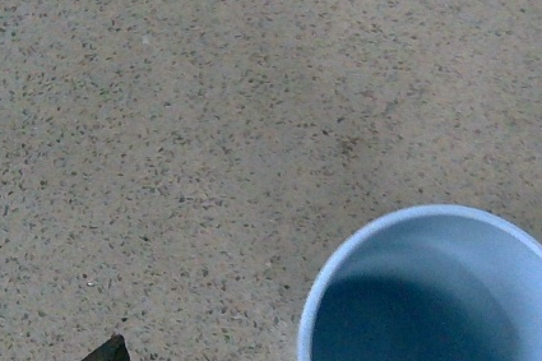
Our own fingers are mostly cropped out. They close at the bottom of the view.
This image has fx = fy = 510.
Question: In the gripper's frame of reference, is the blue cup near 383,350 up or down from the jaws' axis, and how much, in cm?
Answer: 8.0cm down.

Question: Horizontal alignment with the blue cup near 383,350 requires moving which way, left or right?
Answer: Right.

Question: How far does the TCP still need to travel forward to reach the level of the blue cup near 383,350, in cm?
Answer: 9.3cm.

